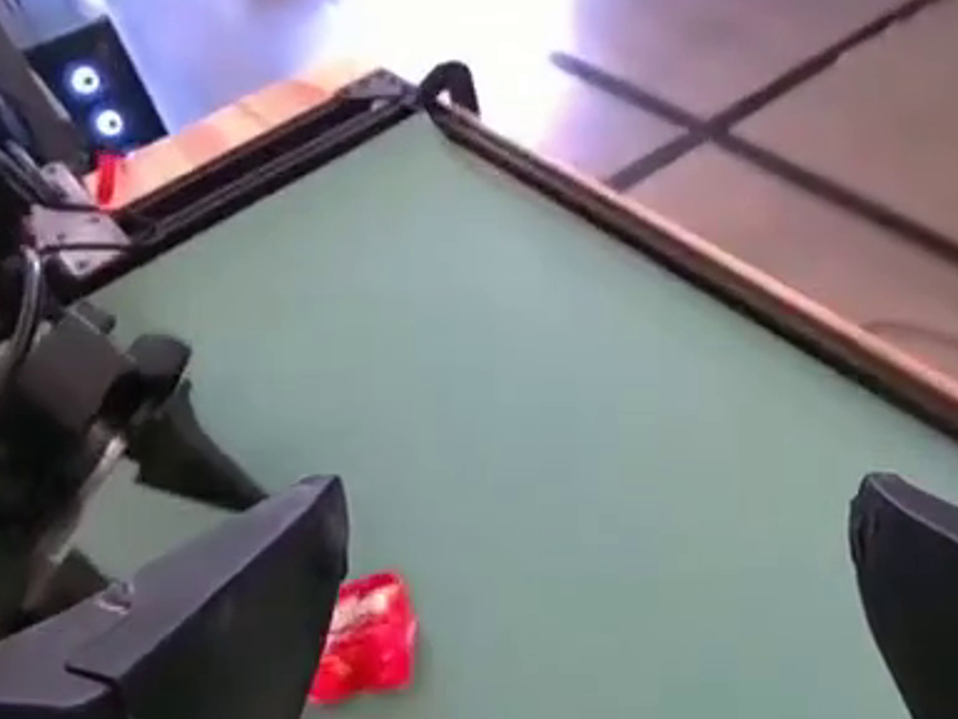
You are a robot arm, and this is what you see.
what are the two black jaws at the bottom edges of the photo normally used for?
gripping and picking things up
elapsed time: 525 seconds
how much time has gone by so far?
525 seconds
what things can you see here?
there's a green tabletop with a dark edge, a small shiny red packet, black gripper parts, another robot arm on the left, and a floor with dark lines.
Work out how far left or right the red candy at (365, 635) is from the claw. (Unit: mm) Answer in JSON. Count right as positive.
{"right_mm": -98}
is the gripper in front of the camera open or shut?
it's open, with its two jaws spread wide apart.
